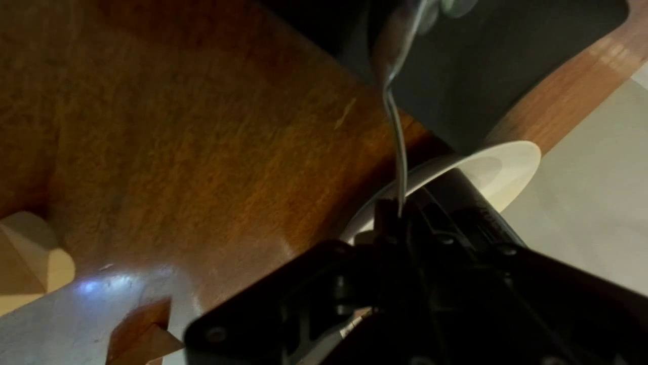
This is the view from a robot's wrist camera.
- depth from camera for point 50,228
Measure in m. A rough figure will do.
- The depth is 0.14m.
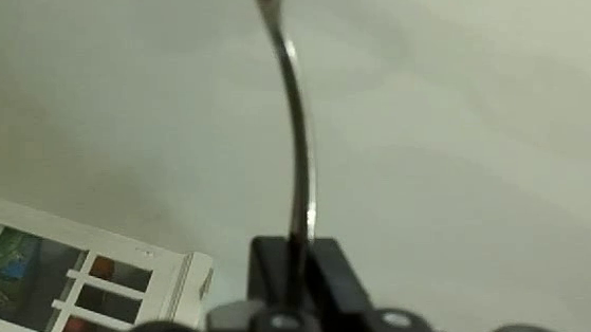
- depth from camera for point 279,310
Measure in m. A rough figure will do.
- The depth is 0.13m.
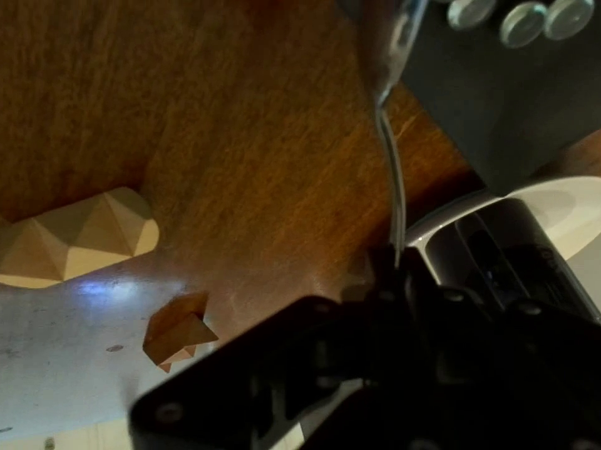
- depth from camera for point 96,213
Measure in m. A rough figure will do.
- The depth is 0.21m.
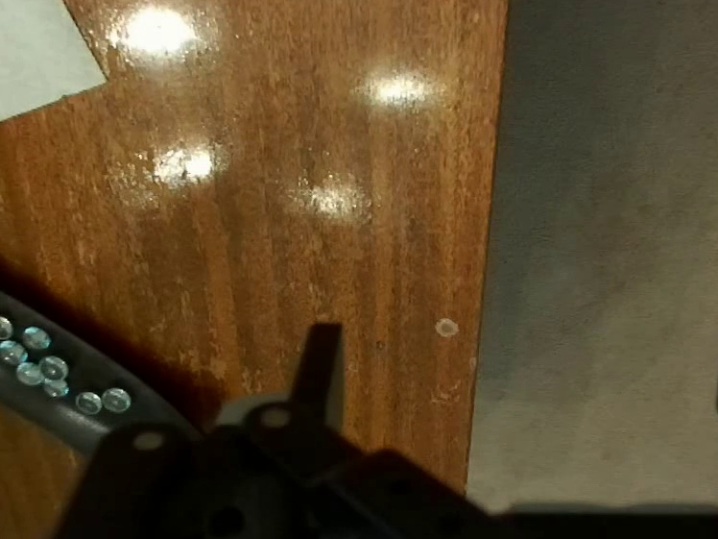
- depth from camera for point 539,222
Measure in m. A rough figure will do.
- The depth is 1.31m.
